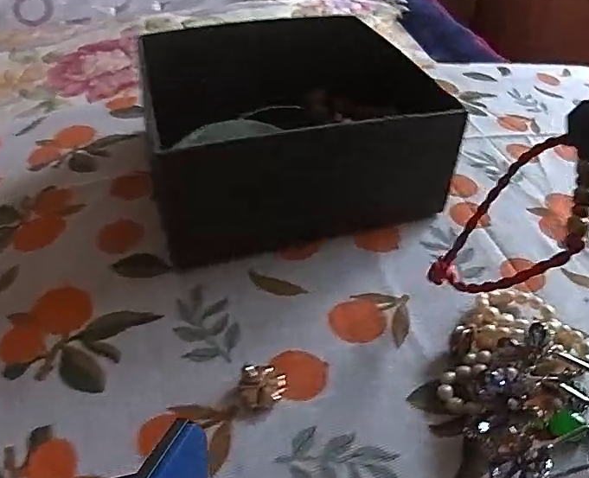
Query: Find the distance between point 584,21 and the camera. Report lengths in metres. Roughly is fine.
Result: Point 584,21 sits about 1.35 m away.
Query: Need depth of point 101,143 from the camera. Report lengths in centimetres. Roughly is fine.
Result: Roughly 29 cm.
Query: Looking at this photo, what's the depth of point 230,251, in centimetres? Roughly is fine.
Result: I'd estimate 22 cm.
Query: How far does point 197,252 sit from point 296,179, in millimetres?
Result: They're about 49 mm apart.
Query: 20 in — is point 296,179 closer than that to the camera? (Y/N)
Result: Y
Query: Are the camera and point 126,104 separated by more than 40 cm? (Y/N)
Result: N
